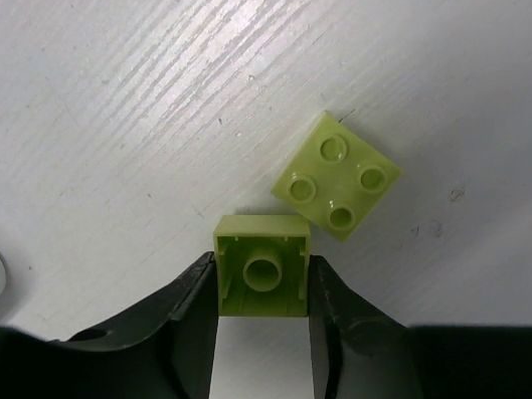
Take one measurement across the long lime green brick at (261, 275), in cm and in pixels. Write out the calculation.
Physical size ~ 3.6 cm
Edge pixels: (261, 215), (261, 316)
Apparent size = 316 - 215 = 101 px
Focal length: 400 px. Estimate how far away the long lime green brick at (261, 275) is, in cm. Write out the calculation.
Distance = focal length * physical size / apparent size = 400 * 3.6 / 101 = 14.3 cm
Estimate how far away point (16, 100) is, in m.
0.145
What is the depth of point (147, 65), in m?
0.139
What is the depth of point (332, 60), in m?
0.135
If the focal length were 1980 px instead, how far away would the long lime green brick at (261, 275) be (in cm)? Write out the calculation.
Distance = focal length * physical size / apparent size = 1980 * 3.6 / 101 = 70.6 cm
